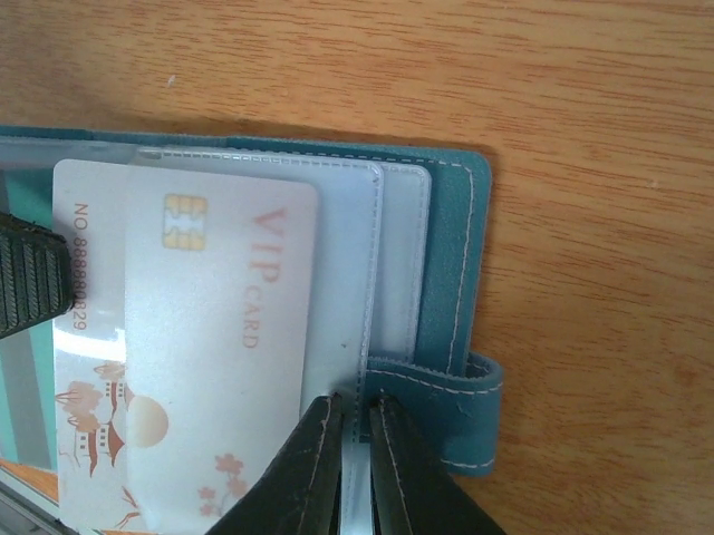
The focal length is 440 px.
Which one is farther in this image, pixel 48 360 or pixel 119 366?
pixel 48 360

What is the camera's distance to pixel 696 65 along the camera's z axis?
3.04 inches

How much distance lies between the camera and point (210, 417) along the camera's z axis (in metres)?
0.096

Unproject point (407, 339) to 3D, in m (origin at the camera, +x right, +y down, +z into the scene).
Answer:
(0.011, 0.016, 0.091)

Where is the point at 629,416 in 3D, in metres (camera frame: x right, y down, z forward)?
(0.054, 0.030, 0.085)

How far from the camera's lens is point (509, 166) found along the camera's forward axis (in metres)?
0.089

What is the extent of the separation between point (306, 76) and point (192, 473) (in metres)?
0.095

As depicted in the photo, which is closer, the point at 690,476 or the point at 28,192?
the point at 690,476

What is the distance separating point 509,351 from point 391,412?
0.098ft

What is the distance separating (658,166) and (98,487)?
137 millimetres

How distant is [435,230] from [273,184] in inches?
1.33

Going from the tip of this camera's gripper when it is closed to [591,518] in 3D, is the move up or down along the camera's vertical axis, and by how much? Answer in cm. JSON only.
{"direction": "down", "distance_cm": 1.8}

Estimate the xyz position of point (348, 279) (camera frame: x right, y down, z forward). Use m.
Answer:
(-0.001, 0.003, 0.089)

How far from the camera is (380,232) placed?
8.8 centimetres

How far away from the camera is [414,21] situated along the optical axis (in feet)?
0.306

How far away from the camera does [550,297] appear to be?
8.8 centimetres

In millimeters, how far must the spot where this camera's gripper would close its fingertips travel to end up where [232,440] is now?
28

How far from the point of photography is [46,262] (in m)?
0.085

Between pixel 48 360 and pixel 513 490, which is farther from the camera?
pixel 48 360

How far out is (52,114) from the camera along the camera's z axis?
0.435 ft

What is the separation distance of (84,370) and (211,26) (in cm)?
8.9

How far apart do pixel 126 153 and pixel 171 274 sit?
0.036 m

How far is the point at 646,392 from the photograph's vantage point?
0.084 m

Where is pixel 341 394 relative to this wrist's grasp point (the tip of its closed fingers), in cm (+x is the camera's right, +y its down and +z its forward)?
(-0.3, -0.6, -0.2)

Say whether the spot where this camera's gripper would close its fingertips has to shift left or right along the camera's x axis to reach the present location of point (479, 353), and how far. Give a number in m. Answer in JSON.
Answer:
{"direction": "right", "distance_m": 0.026}
